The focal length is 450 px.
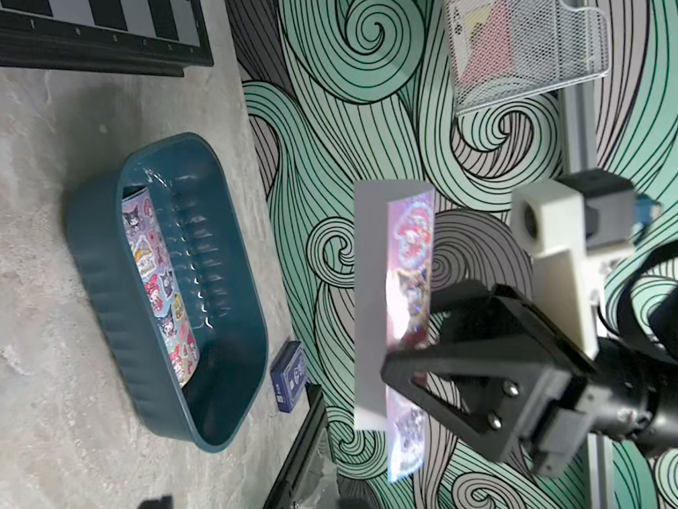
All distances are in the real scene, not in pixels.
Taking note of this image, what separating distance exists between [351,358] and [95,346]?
0.527 m

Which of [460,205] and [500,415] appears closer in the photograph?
[500,415]

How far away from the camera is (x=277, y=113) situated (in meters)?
0.709

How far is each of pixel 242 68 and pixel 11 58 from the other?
46.4 cm

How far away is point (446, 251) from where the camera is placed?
0.721 m

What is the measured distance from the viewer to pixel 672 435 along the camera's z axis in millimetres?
300

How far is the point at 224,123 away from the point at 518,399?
463mm

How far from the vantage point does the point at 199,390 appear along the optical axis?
1.420 feet

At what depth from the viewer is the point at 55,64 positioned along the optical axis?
30.4 cm

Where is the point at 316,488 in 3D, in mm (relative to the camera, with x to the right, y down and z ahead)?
(-42, 349, 721)

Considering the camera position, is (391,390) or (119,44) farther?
(119,44)

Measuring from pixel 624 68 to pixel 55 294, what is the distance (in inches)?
26.44

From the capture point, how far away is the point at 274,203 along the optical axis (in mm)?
749

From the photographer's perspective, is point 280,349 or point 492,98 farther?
point 280,349

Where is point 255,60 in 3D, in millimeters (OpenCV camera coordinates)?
(-134, -280, 692)

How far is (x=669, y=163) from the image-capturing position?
0.638 metres

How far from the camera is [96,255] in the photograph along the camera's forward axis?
0.983 feet

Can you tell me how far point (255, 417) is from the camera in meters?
0.570

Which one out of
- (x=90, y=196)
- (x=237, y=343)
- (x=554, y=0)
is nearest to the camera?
(x=90, y=196)

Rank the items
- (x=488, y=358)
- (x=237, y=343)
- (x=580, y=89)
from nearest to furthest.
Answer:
(x=488, y=358) → (x=237, y=343) → (x=580, y=89)

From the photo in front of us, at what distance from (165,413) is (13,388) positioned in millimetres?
114

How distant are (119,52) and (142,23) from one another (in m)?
0.046

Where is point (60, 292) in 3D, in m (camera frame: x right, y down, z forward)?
(-0.204, 0.026, 0.298)
